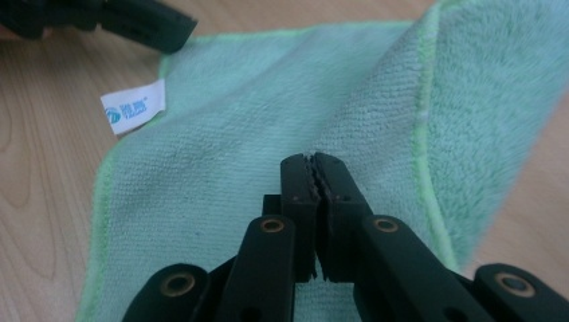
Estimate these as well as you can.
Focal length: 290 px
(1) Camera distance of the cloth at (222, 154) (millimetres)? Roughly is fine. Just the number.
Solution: 122
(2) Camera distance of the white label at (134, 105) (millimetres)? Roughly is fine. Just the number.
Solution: 156
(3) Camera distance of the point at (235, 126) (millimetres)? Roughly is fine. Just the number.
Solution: 124
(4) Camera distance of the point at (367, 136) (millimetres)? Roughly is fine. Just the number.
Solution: 102
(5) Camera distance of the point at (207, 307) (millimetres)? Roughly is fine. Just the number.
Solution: 53
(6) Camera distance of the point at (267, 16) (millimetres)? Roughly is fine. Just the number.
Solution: 175
